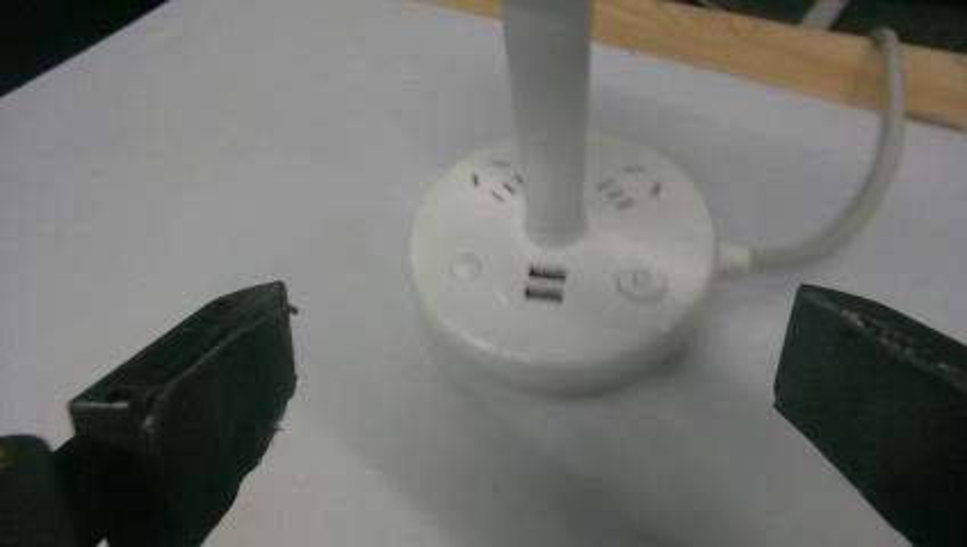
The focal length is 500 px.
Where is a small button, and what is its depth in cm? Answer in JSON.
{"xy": [642, 281], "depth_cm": 16.8}
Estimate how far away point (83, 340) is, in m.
0.227
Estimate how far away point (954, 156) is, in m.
0.219
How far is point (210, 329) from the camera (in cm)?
7.1
